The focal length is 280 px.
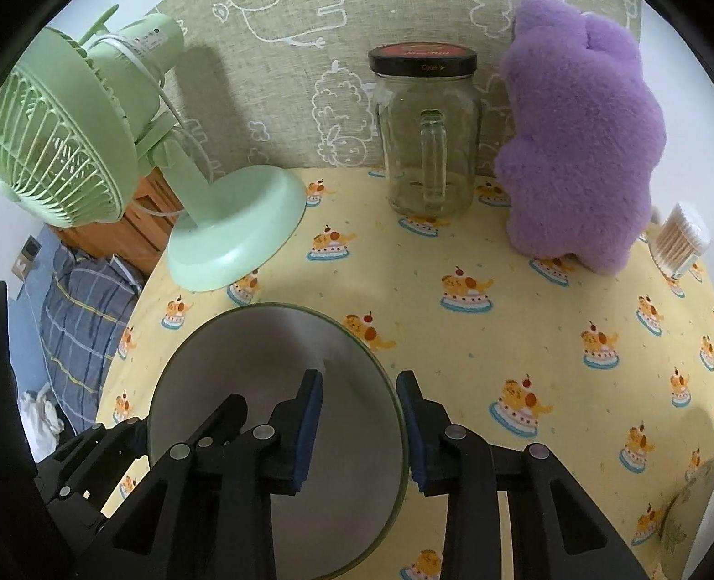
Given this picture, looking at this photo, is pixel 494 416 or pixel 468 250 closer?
pixel 494 416

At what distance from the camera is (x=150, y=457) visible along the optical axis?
9.2cm

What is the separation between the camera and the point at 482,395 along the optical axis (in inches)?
5.95

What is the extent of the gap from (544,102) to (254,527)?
23.5 cm

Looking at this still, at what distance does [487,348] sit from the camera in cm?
16.6

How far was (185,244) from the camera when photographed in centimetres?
25.3

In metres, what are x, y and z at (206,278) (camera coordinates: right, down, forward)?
(-0.139, -0.012, 0.235)

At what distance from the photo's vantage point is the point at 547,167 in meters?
0.14

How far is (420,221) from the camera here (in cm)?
23.1

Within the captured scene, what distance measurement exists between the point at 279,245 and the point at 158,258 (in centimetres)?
58.9

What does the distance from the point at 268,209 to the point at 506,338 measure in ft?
0.74

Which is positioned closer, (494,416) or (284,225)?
(494,416)

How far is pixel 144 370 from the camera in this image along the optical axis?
0.666ft

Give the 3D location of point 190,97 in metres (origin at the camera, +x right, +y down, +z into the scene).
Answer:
(-0.200, -0.238, 0.236)

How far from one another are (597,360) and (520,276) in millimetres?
89

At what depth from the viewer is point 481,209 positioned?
0.23 meters

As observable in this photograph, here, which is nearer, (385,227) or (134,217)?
(385,227)

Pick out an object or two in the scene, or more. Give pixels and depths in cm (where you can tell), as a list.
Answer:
- purple plush toy (579, 142)
- green desk fan (232, 237): 24.0 cm
- handle (429, 132): 15.0 cm
- yellow cake-print tablecloth (451, 342): 17.3 cm
